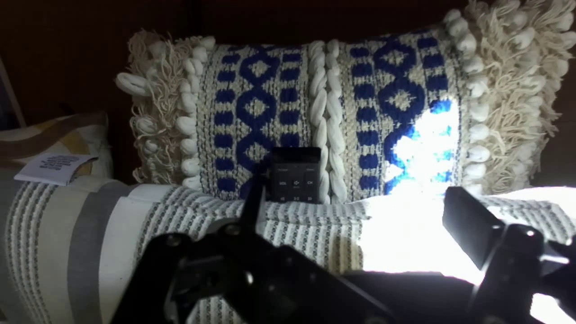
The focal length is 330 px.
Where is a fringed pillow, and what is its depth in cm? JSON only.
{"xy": [419, 105], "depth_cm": 30.1}
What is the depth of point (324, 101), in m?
0.30
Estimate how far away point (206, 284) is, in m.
0.12
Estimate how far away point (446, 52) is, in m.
0.30
